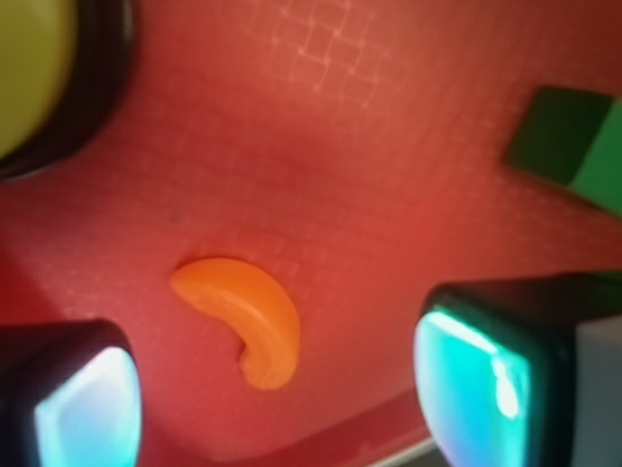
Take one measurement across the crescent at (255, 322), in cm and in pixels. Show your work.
Physical span: about 5.7 cm
Endpoints: (203, 258), (295, 372)
Span in the image = sqrt((295 - 203)^2 + (372 - 258)^2) = 146 px
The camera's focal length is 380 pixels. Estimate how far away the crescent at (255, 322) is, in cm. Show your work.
Depth = focal length * physical span / span in the image = 380 * 5.7 / 146 = 14.8 cm
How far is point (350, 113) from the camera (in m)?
0.13
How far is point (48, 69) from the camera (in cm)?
7.4
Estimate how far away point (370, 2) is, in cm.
12.2
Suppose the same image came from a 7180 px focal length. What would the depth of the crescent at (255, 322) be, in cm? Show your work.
Depth = focal length * physical span / span in the image = 7180 * 5.7 / 146 = 280.3 cm
